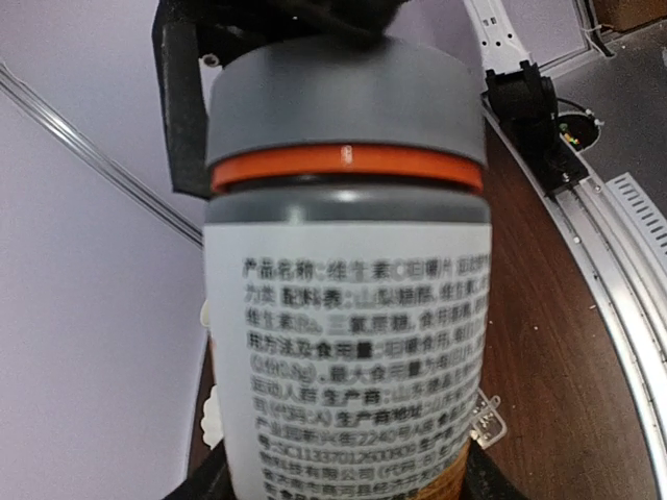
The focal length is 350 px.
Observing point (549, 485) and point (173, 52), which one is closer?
point (173, 52)

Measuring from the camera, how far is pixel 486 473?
0.201 feet

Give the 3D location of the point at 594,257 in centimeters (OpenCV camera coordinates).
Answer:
(28.7, -0.3, 33.0)

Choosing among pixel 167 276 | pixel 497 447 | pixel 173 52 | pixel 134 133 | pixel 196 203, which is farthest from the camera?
pixel 196 203

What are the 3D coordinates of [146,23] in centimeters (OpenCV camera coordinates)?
(-36.3, -43.8, 47.6)

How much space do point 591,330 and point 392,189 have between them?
1.196ft

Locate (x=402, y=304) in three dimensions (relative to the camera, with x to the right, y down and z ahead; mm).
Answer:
(8, 6, 45)

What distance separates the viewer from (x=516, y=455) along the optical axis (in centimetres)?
27.9

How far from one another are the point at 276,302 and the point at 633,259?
41.3 cm

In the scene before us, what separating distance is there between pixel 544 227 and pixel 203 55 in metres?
0.424

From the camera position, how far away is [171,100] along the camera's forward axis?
74 mm

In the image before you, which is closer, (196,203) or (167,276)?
(167,276)

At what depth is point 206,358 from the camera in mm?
709

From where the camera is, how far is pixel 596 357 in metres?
0.279

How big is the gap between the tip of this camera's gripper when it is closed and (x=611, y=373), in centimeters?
31.5

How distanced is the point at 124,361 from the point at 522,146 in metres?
0.790

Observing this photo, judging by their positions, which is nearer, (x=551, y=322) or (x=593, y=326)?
(x=593, y=326)

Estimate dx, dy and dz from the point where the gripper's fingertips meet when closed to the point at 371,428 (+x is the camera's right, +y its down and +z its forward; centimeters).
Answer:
(0.3, -2.9, -4.7)

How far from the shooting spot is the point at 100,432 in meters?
0.469

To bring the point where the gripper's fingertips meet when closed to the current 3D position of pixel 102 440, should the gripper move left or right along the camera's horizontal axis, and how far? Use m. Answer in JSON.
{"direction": "left", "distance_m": 0.427}

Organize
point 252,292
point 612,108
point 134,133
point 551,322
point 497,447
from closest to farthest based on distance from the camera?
point 252,292 < point 497,447 < point 551,322 < point 612,108 < point 134,133

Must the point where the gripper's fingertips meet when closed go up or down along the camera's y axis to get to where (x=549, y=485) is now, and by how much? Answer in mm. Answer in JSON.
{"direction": "down", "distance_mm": 157}

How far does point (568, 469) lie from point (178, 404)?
0.684 meters

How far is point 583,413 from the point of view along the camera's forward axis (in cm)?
26.1

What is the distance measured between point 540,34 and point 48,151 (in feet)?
3.456

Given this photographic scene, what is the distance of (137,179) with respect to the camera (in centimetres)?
74.2

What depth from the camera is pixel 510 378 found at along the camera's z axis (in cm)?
32.8
